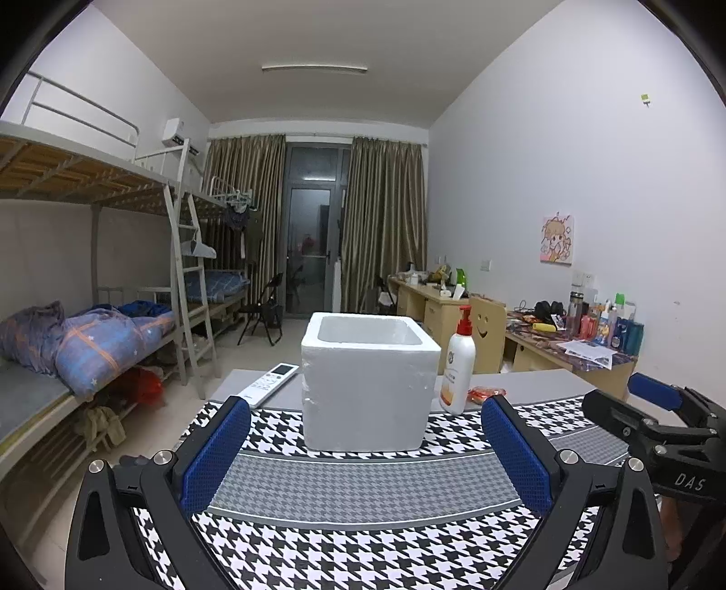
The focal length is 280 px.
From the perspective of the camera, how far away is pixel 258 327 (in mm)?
3483

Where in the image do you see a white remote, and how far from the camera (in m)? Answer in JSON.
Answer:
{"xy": [270, 384], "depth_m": 0.510}

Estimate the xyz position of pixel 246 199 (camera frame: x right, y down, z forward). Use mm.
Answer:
(-1397, -1372, 2880)

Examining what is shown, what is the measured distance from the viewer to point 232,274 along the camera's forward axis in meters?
3.44

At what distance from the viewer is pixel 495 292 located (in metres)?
2.19

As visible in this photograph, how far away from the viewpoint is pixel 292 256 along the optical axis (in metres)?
3.96

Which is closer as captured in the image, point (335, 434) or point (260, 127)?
point (335, 434)

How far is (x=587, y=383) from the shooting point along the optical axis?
1.923 ft

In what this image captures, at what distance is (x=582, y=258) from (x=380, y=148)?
10.972 ft

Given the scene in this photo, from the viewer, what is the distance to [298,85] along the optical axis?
2531 mm

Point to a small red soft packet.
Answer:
(486, 394)

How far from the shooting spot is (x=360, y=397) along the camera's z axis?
34.4 cm

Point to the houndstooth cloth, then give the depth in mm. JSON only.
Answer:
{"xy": [363, 481], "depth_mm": 308}

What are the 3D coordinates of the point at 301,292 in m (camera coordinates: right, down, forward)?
(-0.949, -0.349, 4.092)

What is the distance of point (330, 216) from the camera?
3.90 m

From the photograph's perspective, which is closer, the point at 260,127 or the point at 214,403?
the point at 214,403

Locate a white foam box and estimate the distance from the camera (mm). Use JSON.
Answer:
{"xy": [370, 386], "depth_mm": 341}

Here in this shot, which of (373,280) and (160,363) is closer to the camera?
(160,363)

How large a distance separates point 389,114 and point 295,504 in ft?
14.41

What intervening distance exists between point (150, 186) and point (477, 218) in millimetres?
2810

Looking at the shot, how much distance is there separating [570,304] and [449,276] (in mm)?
1972

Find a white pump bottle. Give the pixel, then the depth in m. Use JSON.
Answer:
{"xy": [458, 363], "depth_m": 0.461}
